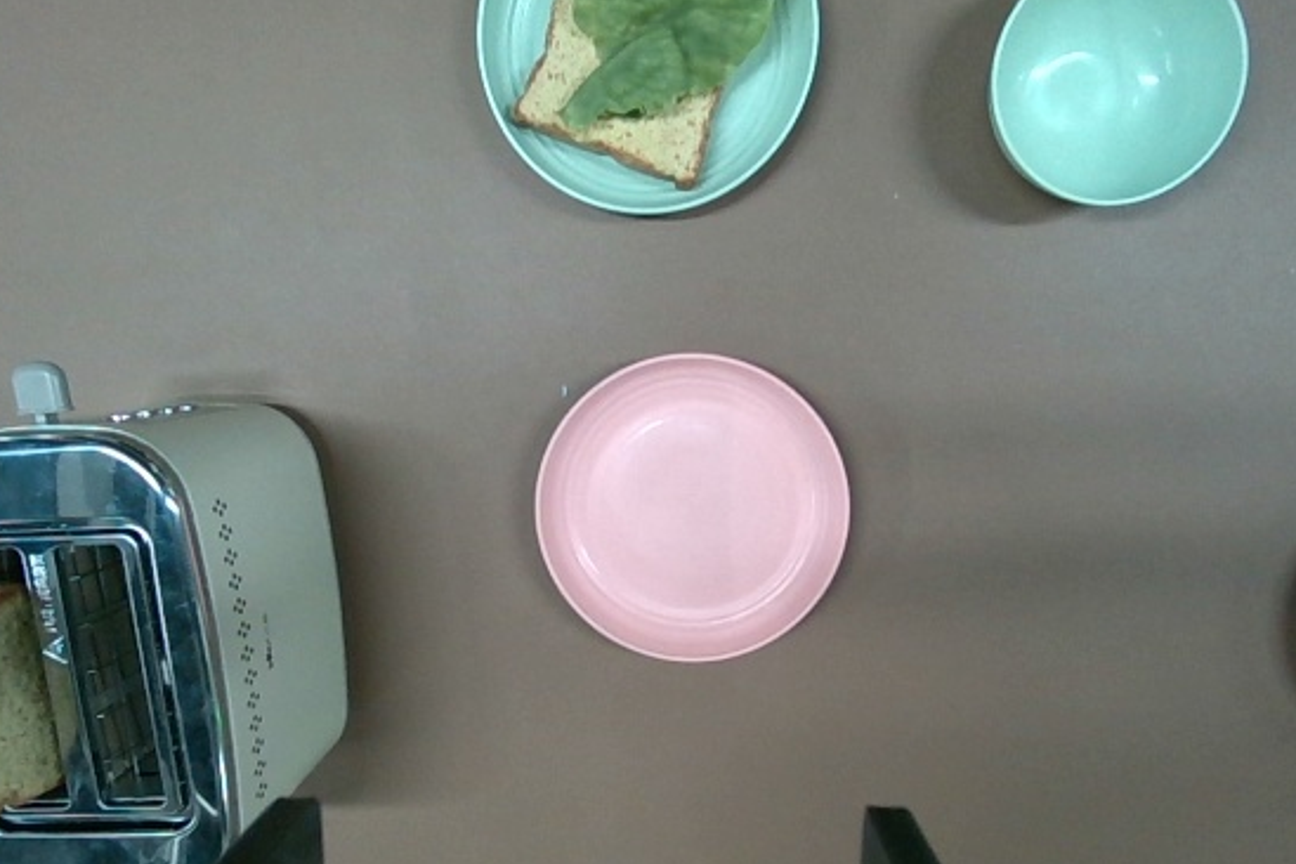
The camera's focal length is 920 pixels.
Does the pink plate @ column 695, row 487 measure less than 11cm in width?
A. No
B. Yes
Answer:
A. No
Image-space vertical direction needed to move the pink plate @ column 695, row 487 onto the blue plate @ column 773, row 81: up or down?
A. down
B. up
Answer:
B. up
